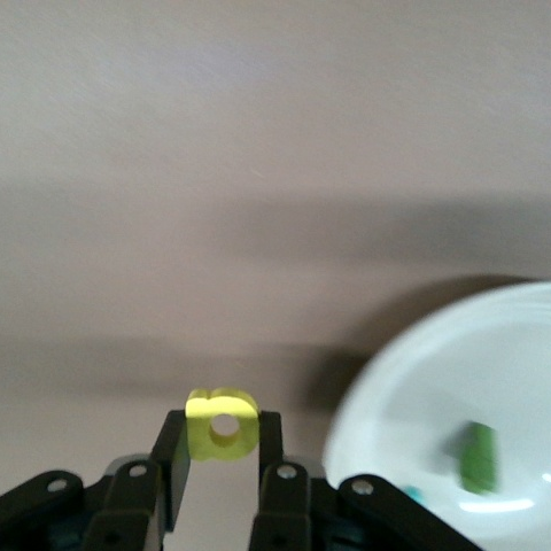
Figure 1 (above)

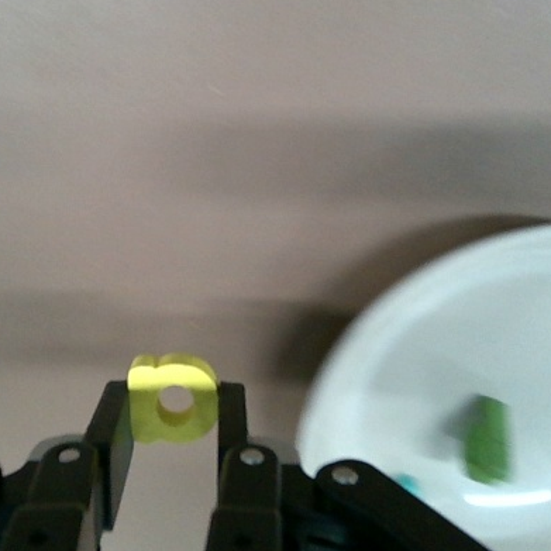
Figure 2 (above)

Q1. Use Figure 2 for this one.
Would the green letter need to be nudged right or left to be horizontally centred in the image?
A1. Left.

